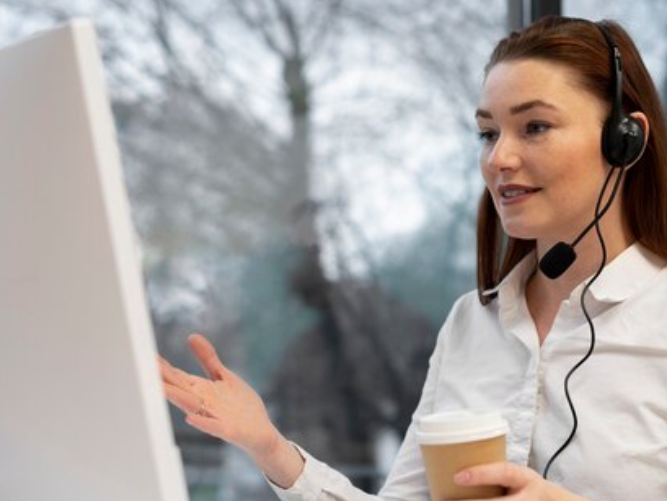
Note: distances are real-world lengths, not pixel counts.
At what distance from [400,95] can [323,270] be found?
485 millimetres

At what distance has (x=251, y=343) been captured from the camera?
2.70 metres

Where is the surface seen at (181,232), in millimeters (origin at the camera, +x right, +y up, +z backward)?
(-336, 40, -2628)

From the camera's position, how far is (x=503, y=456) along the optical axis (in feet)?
3.63

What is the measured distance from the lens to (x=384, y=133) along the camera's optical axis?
288cm

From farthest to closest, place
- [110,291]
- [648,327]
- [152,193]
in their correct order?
1. [152,193]
2. [648,327]
3. [110,291]

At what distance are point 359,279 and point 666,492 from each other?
1.46 metres

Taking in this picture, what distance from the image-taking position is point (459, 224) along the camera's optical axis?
2.96 metres

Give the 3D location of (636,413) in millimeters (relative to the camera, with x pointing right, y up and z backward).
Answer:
(376, -202, -1445)

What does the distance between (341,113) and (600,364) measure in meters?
1.43

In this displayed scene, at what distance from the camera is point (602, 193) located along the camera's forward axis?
1574 millimetres

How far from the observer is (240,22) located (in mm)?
2720

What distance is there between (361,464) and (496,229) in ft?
3.73

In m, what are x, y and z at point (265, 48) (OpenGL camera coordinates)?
(-0.16, 0.47, -2.74)

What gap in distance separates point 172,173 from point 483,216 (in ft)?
3.44

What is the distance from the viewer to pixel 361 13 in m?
2.85

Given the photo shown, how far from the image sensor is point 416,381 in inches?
112

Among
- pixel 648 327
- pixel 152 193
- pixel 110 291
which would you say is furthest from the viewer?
pixel 152 193

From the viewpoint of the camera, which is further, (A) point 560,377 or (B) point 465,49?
(B) point 465,49

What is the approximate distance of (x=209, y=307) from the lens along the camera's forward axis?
8.70ft

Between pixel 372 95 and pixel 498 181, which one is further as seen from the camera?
pixel 372 95

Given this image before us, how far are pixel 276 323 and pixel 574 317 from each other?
124 cm
